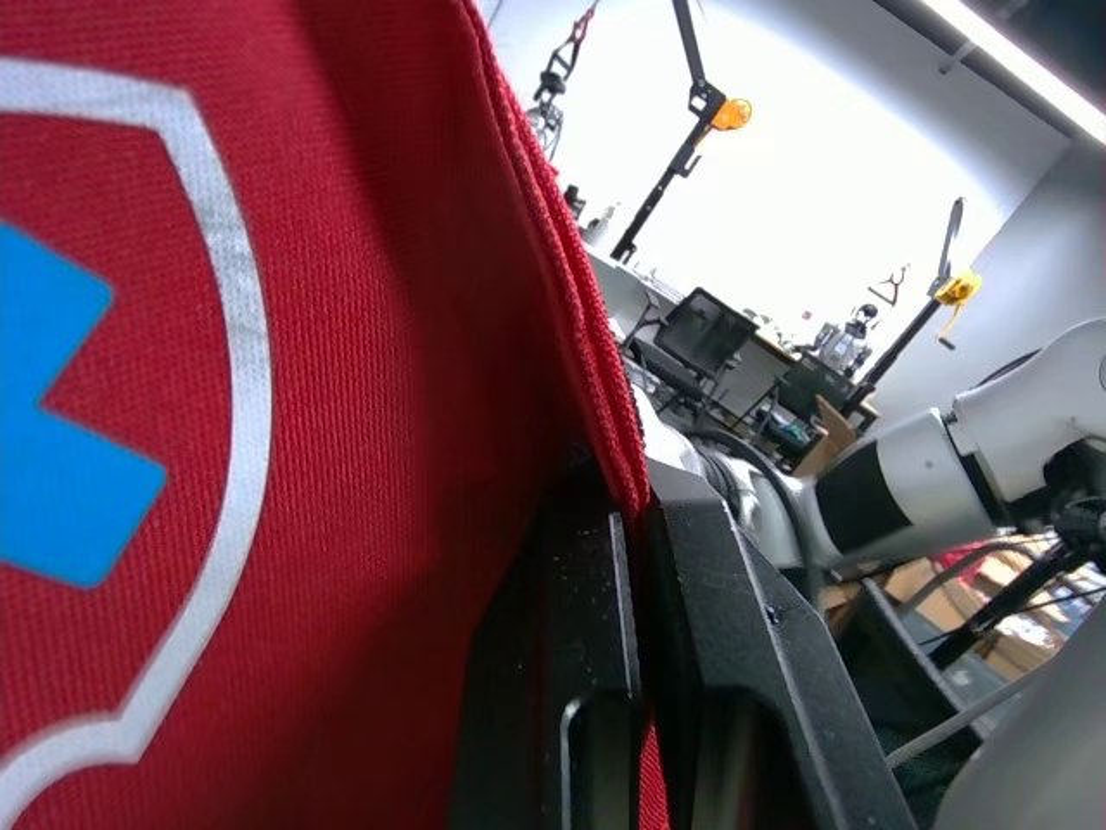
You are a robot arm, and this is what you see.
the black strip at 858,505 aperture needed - 3.4 cm.
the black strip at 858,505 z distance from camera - 32.8 cm.
